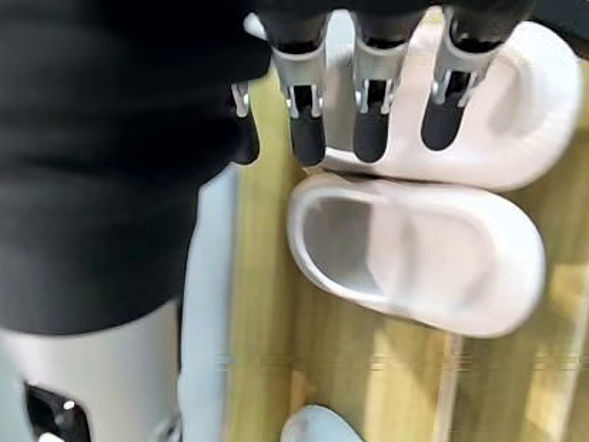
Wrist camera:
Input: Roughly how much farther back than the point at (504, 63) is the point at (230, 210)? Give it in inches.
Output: About 6.9 inches
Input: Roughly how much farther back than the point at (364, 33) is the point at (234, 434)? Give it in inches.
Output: About 13.3 inches
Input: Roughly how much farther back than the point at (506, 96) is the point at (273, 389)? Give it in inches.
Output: About 9.1 inches
